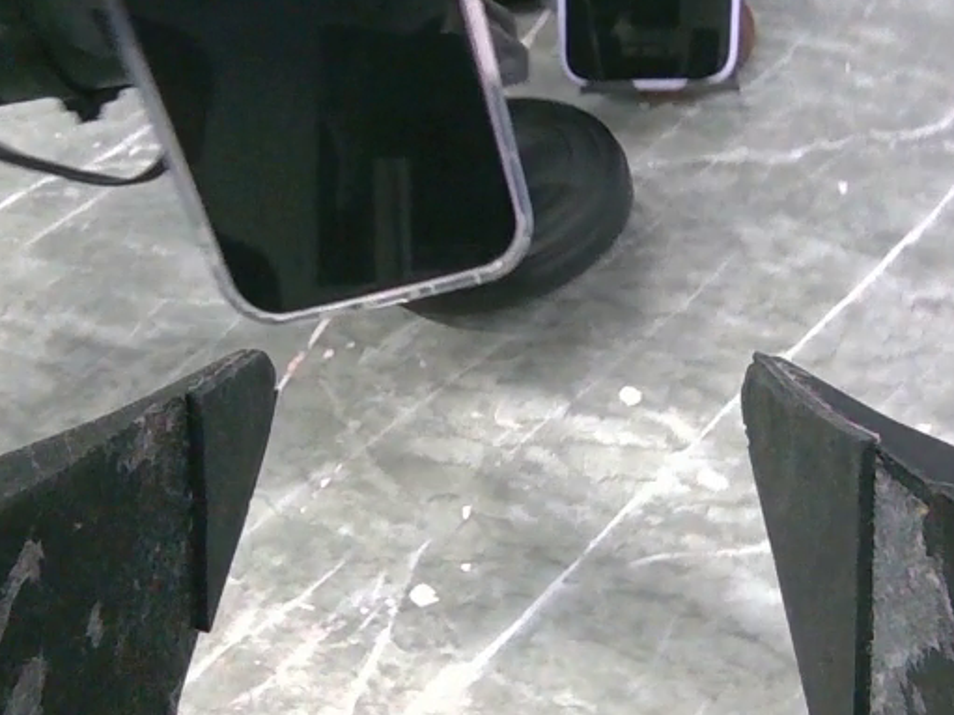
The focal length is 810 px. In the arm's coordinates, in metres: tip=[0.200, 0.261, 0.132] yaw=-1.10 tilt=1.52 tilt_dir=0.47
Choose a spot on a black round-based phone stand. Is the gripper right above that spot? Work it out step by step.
Black round-based phone stand: at (570, 150)
Spot straight below the gripper: (543, 583)
Error right in the picture ~ 0.012 m
Error up in the picture ~ 0.134 m
Picture right, in the arm's axes = (cos(yaw), sin(yaw)) = (cos(-1.10), sin(-1.10)) = (0.454, -0.891)
Picture up, in the arm's axes = (-sin(yaw), cos(yaw)) = (0.891, 0.454)
Move = error right * picture right + error up * picture up = 0.012 * (0.454, -0.891) + 0.134 * (0.891, 0.454) = (0.125, 0.050) m
Target = tip + move = (0.200, 0.261) + (0.125, 0.050) = (0.325, 0.311) m
Length of the move = sqrt(0.125**2 + 0.050**2) = 0.135 m
Lined up (within 0.02 m)? 0.135 >= 0.02, so no
